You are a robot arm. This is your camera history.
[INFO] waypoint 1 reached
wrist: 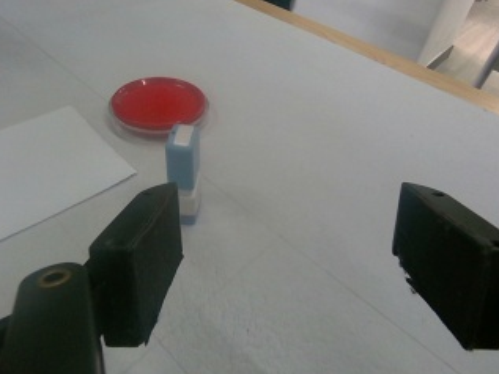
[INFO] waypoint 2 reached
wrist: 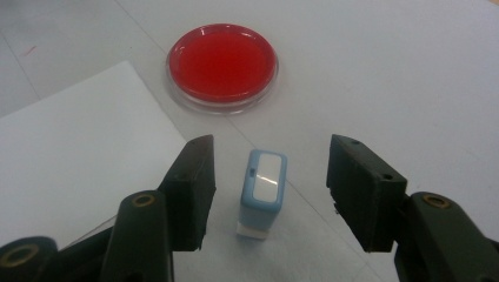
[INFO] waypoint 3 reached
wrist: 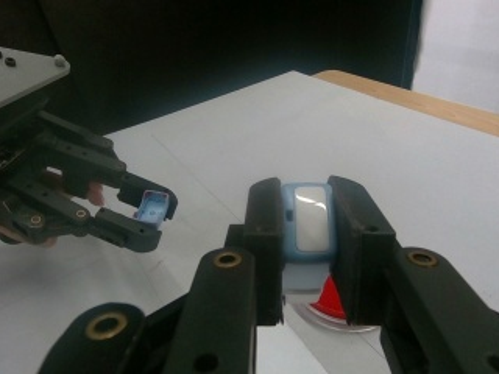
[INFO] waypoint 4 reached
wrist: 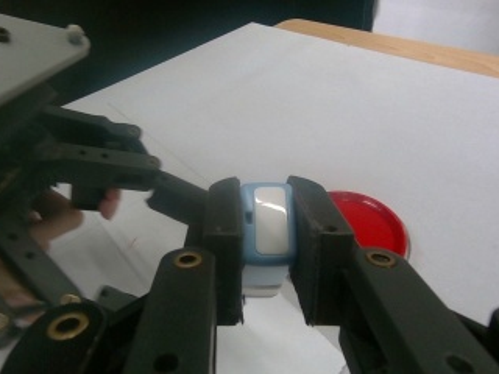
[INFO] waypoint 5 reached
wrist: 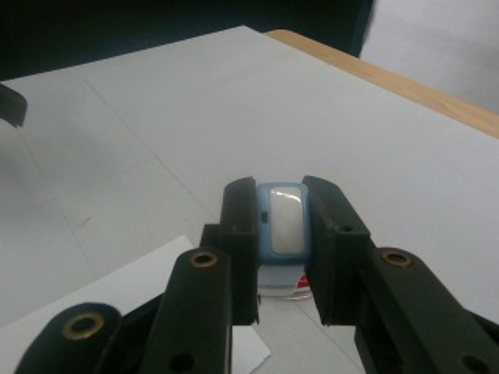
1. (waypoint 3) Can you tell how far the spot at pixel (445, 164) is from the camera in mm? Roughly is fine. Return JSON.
{"value_mm": 338}
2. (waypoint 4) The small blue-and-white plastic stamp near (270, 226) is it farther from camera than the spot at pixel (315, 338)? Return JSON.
{"value": false}
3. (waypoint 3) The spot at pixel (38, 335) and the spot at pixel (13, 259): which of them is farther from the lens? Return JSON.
{"value": "spot at pixel (13, 259)"}
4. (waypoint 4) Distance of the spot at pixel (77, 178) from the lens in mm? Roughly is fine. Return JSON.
{"value_mm": 155}
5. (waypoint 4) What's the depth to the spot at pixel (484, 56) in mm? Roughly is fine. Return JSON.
{"value_mm": 435}
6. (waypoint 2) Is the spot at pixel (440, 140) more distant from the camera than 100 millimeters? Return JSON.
{"value": true}
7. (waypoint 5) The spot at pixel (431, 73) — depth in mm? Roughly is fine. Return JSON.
{"value_mm": 1534}
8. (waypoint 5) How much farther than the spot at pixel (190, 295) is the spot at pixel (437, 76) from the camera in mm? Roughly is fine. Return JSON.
{"value_mm": 1463}
